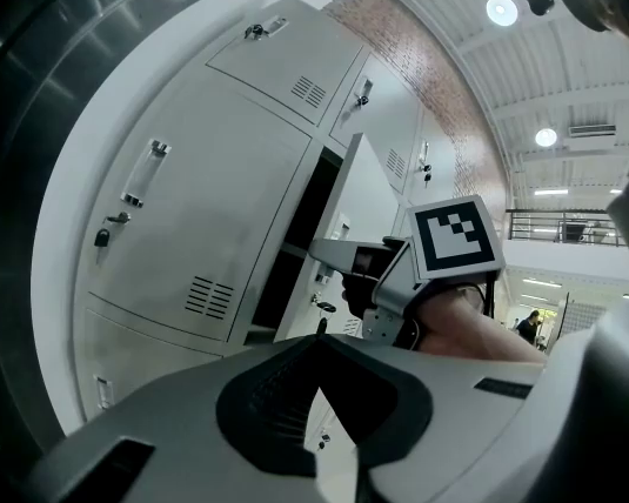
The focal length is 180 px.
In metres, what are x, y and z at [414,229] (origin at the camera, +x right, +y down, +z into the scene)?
(0.079, -0.017, 0.128)

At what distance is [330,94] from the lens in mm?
317

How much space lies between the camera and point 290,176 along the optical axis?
30.3cm

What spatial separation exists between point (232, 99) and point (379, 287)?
1.212 ft

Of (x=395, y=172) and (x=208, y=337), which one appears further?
(x=395, y=172)

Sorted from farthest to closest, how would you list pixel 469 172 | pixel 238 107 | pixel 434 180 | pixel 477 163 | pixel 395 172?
pixel 477 163 > pixel 469 172 > pixel 434 180 > pixel 395 172 > pixel 238 107

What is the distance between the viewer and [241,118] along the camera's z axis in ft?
0.818

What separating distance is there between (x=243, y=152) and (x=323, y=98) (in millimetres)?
224

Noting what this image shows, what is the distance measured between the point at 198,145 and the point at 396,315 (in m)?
0.348

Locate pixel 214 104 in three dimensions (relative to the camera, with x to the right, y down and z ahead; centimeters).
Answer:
(-17.3, -24.9, 22.4)

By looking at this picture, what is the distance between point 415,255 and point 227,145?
0.309 meters

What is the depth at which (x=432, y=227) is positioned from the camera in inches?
4.78

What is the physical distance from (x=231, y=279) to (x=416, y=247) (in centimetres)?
26.9

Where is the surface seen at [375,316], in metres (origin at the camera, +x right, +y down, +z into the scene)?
(0.053, 0.058, 0.146)

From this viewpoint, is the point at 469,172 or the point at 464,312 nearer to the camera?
the point at 464,312

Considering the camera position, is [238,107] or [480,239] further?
[238,107]

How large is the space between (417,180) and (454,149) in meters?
0.418

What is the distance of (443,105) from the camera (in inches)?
52.77

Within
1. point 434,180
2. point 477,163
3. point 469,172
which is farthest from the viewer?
point 477,163

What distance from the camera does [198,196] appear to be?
0.240m

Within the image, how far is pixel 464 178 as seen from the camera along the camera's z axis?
5.241ft

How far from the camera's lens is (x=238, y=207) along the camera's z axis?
27.0cm

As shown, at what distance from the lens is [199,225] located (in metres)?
0.246
